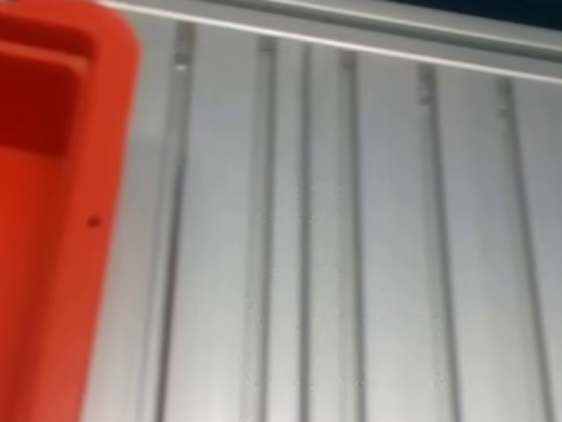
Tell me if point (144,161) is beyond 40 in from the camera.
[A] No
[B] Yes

A

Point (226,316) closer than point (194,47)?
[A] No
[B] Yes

B

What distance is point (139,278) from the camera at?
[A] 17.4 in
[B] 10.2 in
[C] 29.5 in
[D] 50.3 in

A

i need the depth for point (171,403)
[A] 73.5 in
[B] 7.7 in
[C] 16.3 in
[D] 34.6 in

C

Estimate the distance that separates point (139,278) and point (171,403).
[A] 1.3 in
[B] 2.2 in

B

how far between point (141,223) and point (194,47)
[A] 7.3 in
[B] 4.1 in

B

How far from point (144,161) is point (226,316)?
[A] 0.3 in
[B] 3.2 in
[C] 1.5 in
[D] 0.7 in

B

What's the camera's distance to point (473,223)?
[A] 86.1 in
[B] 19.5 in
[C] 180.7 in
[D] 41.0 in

B

